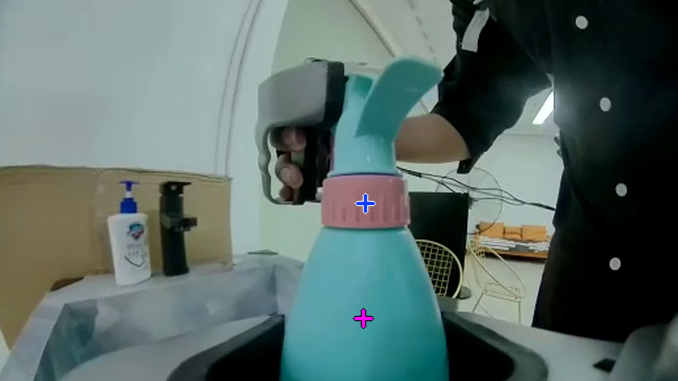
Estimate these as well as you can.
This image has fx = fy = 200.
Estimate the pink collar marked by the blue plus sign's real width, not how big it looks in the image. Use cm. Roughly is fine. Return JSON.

{"result_cm": 2}

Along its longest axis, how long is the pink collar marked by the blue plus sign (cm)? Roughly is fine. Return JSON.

{"result_cm": 4}

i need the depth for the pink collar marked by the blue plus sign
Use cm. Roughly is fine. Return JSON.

{"result_cm": 8}

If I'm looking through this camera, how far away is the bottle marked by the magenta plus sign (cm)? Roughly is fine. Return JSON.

{"result_cm": 7}

